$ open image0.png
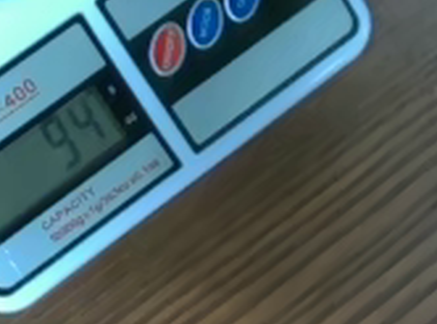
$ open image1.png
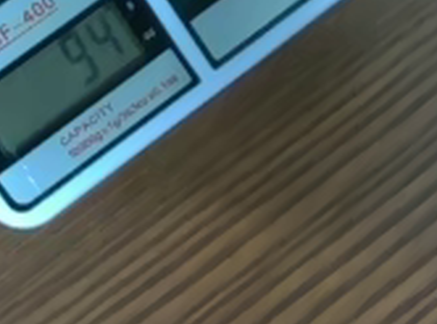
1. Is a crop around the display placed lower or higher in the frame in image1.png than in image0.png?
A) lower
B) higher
B
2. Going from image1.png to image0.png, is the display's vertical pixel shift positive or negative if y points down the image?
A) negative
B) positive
B
